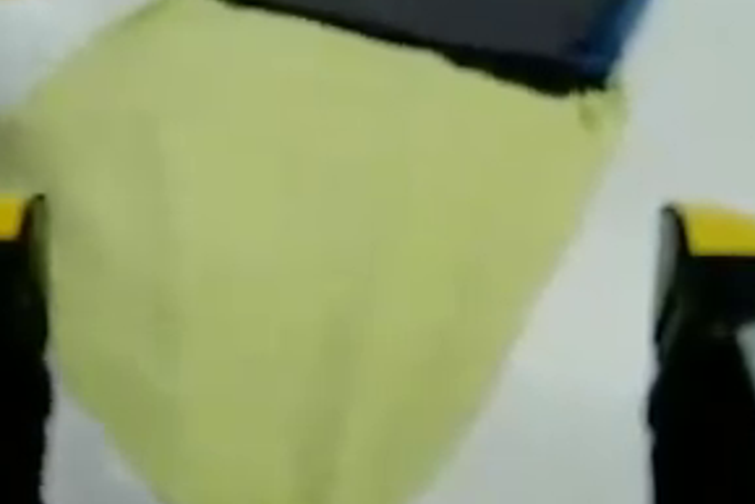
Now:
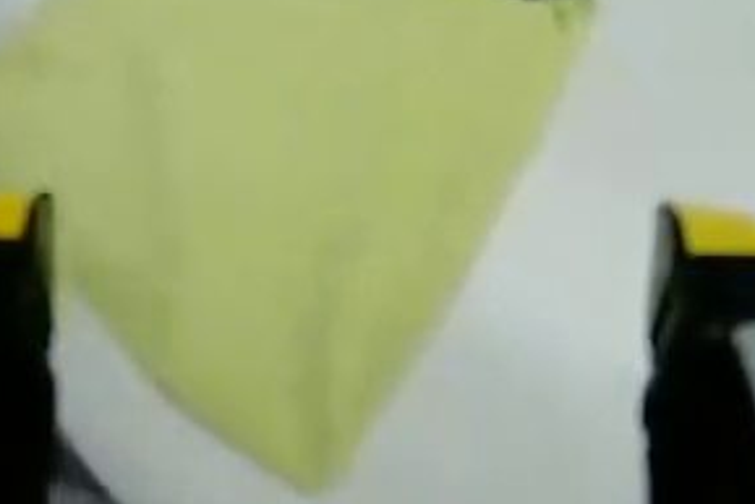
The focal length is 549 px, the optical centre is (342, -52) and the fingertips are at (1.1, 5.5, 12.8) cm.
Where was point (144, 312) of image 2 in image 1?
[143, 414]
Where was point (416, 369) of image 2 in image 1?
[426, 485]
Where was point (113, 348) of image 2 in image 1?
[109, 452]
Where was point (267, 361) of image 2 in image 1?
[270, 470]
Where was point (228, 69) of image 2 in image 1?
[237, 170]
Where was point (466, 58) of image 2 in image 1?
[488, 166]
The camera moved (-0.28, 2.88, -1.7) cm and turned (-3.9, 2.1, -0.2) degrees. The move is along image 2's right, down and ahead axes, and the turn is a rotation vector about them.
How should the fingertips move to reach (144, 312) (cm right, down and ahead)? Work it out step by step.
Match in image 1: (143, 414)
Lens distortion: too large to triangulate
Depth by eye ~ 16.4 cm
Right of the camera ~ -7.4 cm
Down from the camera ~ 13.7 cm
From the fingertips = (right, down, depth) - fingertips = (-7.4, 13.7, 16.4) - (1.1, 5.5, 12.8) = (-8.5, 8.2, 3.6) cm
Between the fingers? no
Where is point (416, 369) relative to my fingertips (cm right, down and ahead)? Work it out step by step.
Match in image 1: (426, 485)
Lens distortion: too large to triangulate
Depth by eye ~ 13.5 cm
Right of the camera ~ 2.4 cm
Down from the camera ~ 13.3 cm
From the fingertips = (right, down, depth) - fingertips = (2.4, 13.3, 13.5) - (1.1, 5.5, 12.8) = (1.3, 7.8, 0.7) cm
Between the fingers? no
